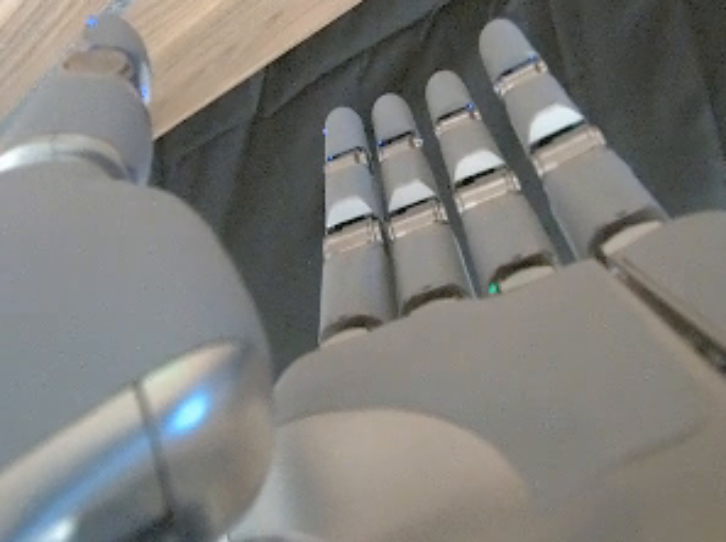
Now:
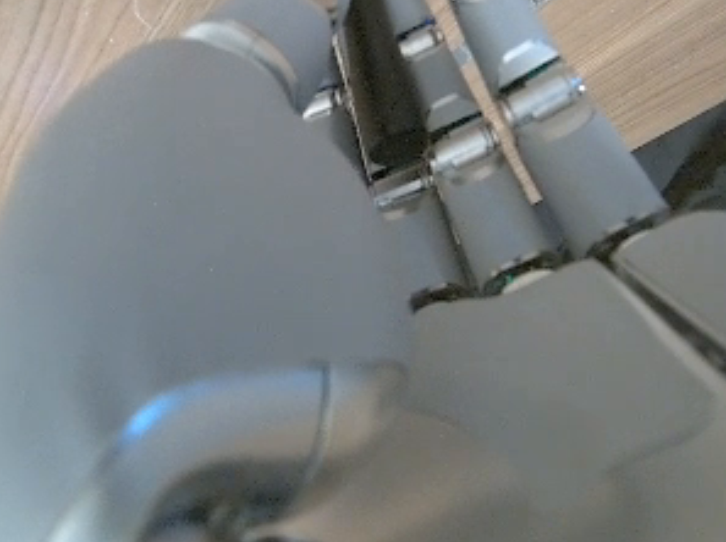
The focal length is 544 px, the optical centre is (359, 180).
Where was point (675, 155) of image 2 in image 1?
out of view
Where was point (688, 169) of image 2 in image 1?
out of view
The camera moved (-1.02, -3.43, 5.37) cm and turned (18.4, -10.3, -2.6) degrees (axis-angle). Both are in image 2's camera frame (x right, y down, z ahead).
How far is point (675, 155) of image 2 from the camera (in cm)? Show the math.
Match in image 1: out of view, so can't triangulate
Depth by eye ≈ 48.1 cm
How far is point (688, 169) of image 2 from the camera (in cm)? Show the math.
Match in image 1: out of view, so can't triangulate
Depth by eye ≈ 47.2 cm
